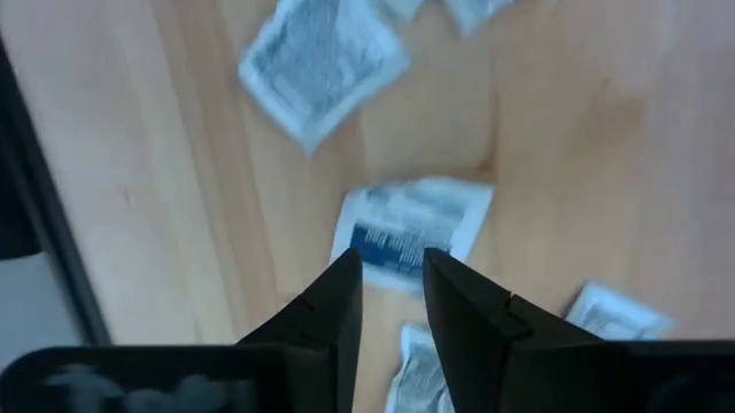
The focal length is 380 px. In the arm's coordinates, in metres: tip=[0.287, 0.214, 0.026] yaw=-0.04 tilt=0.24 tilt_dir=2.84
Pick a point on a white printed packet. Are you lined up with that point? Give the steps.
White printed packet: pixel (402, 218)
Spot straight below the gripper: (412, 238)
Offset right in the image: about -0.003 m
Offset up in the image: about 0.008 m
Image right, in the arm's axes = (cos(yaw), sin(yaw)) = (cos(-0.04), sin(-0.04)) = (0.999, -0.040)
Image up, in the arm's axes = (-sin(yaw), cos(yaw)) = (0.040, 0.999)
Move = offset right * image right + offset up * image up = -0.003 * (0.999, -0.040) + 0.008 * (0.040, 0.999) = (-0.003, 0.008) m
New position = tip + move = (0.287, 0.214) + (-0.003, 0.008) = (0.284, 0.222) m
Distance to move = sqrt((-0.003)^2 + 0.008^2) = 0.009 m
Lined up (within 0.02 m)? 0.009 < 0.02, so yes
